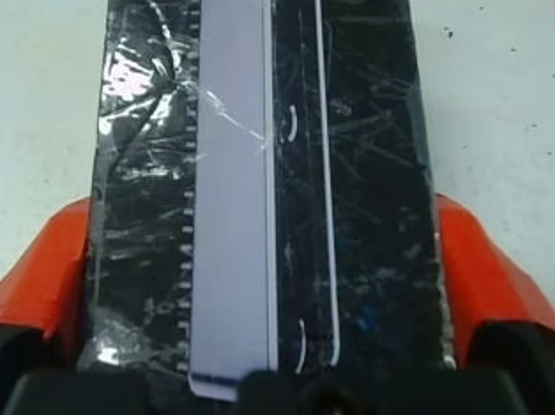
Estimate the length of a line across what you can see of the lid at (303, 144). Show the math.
Real size ≈ 6.3 cm
Endpoints: (98, 143), (425, 145)
Apparent size = √((425 − 98)² + (145 − 143)²) = 327 px
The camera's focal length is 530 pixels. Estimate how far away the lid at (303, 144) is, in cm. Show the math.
Depth = focal length × real size ÷ apparent size = 530 × 6.3 ÷ 327 = 10.2 cm
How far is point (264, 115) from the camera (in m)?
0.10
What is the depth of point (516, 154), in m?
0.15
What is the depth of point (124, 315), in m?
0.09
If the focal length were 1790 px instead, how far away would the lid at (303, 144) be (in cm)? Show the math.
Depth = focal length × real size ÷ apparent size = 1790 × 6.3 ÷ 327 = 34.5 cm
